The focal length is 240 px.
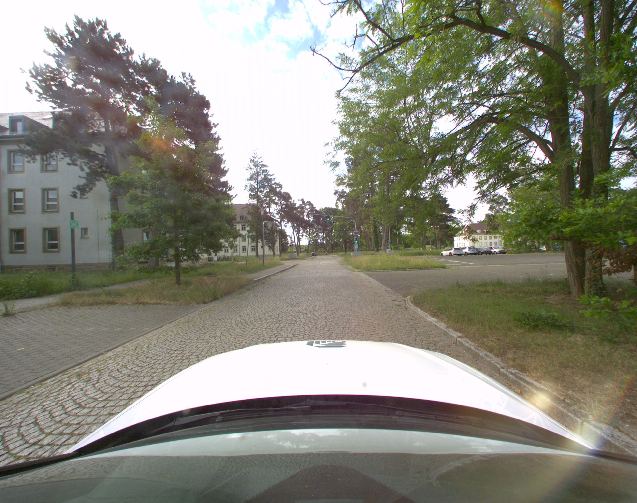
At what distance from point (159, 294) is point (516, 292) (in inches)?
447

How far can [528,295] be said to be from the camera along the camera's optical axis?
5998 mm

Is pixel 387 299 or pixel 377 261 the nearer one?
pixel 387 299

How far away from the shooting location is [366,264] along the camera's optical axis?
18633mm

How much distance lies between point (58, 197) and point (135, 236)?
7.56 meters

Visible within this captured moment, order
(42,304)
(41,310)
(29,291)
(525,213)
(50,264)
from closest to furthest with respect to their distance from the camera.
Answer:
(525,213) → (41,310) → (42,304) → (29,291) → (50,264)

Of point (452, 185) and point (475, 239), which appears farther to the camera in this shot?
point (475, 239)

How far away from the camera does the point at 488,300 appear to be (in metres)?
5.43

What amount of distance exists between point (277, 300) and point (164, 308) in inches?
138

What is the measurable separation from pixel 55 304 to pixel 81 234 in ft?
60.2

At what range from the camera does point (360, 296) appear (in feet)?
25.8

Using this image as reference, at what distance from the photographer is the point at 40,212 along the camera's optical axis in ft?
68.6

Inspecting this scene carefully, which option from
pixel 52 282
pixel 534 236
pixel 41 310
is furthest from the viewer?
pixel 52 282

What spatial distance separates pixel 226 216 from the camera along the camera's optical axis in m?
12.3

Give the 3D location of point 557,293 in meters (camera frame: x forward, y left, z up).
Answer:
(5.65, -5.57, -1.02)

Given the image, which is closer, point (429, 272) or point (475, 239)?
point (475, 239)

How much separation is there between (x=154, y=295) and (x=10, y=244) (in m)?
24.8

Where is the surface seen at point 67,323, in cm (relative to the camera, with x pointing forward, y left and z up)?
(582, 625, -178)

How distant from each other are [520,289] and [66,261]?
31.3 meters

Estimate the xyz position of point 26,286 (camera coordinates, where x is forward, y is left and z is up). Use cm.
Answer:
(938, 1168, -139)

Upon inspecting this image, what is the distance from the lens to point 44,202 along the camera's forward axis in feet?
68.7

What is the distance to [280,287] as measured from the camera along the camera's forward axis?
10473 millimetres

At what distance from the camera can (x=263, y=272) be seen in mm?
18221
